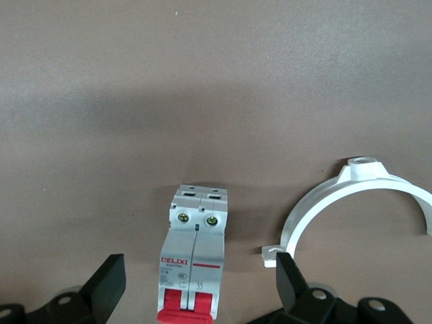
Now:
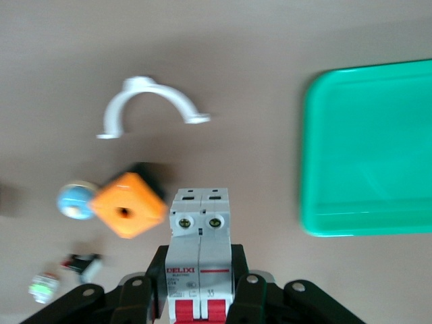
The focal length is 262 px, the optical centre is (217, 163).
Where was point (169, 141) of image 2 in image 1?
[364, 268]
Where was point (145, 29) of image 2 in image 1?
[384, 82]
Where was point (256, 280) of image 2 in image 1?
on the gripper
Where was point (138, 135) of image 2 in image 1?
[312, 257]
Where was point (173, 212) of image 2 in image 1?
moved
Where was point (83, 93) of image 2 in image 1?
[234, 184]
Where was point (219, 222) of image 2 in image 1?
moved
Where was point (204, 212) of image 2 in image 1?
moved
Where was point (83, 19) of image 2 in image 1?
[276, 59]
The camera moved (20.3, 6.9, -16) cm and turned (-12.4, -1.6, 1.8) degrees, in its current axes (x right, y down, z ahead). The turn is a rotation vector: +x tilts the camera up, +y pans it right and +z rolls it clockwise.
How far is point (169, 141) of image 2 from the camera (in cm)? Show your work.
Same point in image 1: (364, 268)
Lens distortion: small
With the camera's turn undone = (364, 268) rotated by (12.4, 1.6, -1.8) degrees = (367, 203)
Disparity in x = 367 - 169 = 198 px
Pixels from centre = 367 - 217 = 150 px
Depth = (focal length * move right - pixels from centre * move ahead) / disparity = (262 * 20.3 - 150 * (-16)) / 198 = (5318.6 - (-2400)) / 198 = 7718.6 / 198 = 39.0 cm
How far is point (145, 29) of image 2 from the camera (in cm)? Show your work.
Same point in image 1: (384, 82)
Lens distortion: small
With the camera's turn undone = (384, 82) rotated by (12.4, 1.6, -1.8) degrees = (408, 6)
Disparity in x = 408 - 145 = 263 px
Pixels from centre = 408 - 217 = 191 px
Depth = (focal length * move right - pixels from centre * move ahead) / disparity = (262 * 20.3 - 191 * (-16)) / 263 = (5318.6 - (-3056)) / 263 = 8374.6 / 263 = 31.8 cm
